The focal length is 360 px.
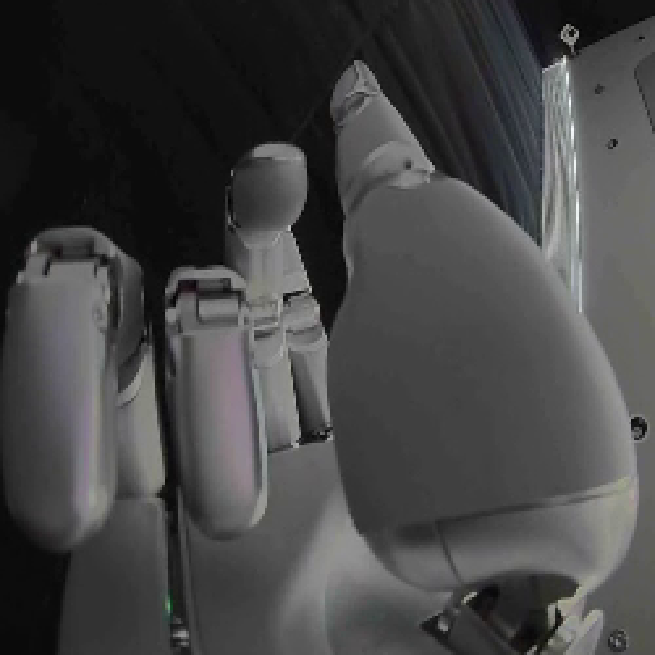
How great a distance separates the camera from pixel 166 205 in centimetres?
46.0

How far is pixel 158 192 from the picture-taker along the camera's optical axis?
45.2cm

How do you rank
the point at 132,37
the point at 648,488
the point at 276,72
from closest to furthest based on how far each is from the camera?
the point at 132,37
the point at 276,72
the point at 648,488

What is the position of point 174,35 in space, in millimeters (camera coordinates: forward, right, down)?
(452, -256, -358)

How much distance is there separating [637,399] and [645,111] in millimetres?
1486

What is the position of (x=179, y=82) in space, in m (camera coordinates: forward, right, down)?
(0.465, -0.238, -0.292)

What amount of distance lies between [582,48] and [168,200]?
326.0 cm

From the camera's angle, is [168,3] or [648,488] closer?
[168,3]

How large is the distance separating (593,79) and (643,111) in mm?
614

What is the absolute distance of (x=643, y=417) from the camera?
964 millimetres

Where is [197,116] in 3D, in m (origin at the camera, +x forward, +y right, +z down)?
(0.487, -0.208, -0.253)

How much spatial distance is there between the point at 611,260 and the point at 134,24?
6.054ft

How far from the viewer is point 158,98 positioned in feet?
1.46

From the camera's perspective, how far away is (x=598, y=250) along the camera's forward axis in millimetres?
1369

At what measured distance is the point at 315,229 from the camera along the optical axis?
63.3 centimetres

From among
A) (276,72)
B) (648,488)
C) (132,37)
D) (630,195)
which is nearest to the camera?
(132,37)

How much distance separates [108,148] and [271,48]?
13.71 inches

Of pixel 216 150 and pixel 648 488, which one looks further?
pixel 648 488

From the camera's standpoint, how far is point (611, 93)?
1.65 meters

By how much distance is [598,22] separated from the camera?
180.7 centimetres

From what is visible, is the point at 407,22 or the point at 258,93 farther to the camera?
the point at 407,22

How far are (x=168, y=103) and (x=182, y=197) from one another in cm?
12.0

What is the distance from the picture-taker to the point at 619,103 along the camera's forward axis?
157.2 centimetres
